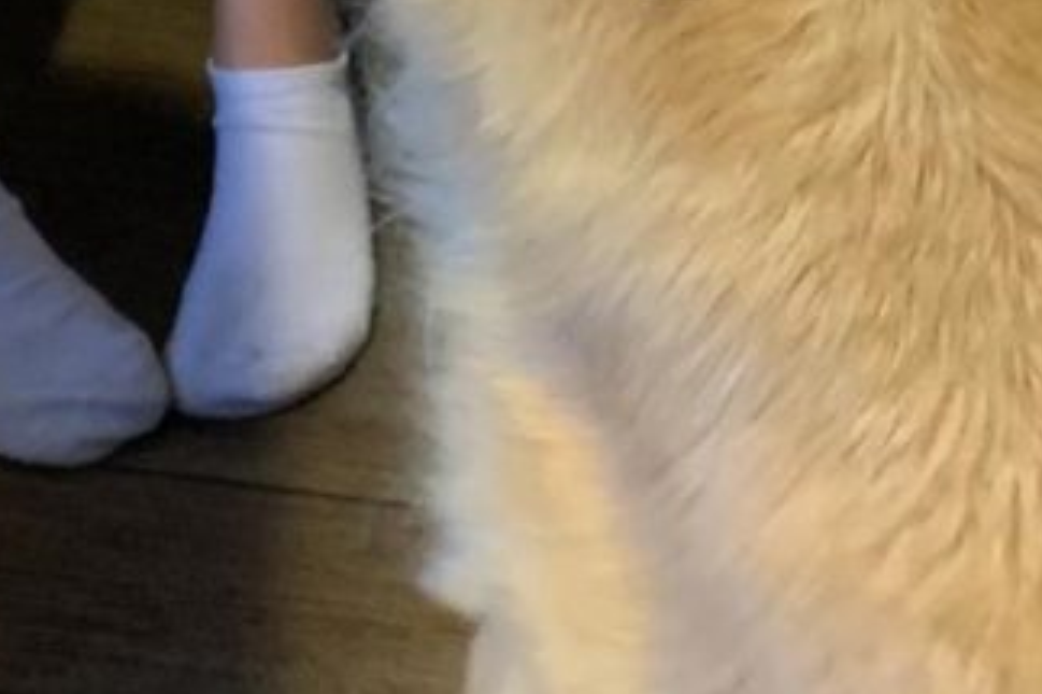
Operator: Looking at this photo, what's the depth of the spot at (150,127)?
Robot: 58.2 inches
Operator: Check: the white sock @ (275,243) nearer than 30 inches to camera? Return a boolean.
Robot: false
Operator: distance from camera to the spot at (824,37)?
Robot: 38.6 inches
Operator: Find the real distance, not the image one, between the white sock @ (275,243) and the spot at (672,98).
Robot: 16.5 inches
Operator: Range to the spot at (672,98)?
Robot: 38.9 inches
